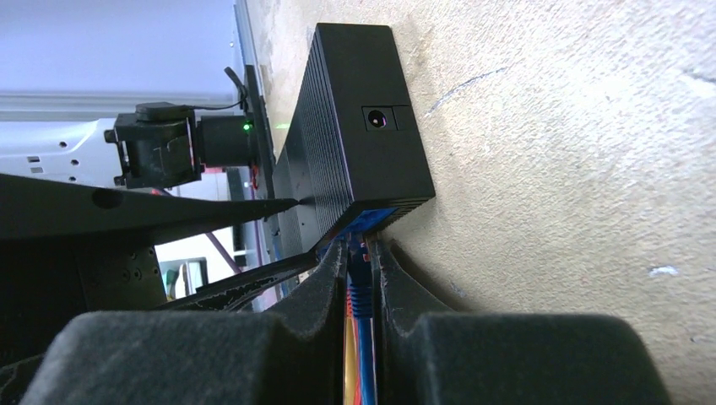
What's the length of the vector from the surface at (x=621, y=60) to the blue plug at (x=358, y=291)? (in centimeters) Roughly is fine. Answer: 11 cm
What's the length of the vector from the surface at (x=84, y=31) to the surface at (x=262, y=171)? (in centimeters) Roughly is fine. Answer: 44 cm
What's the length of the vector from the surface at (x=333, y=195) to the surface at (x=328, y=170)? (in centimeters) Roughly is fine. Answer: 1 cm
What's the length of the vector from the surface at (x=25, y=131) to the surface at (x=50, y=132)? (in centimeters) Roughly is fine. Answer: 2 cm
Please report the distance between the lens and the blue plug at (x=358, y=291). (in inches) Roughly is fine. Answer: 6 in
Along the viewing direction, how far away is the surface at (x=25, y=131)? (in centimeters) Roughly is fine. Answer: 35 cm
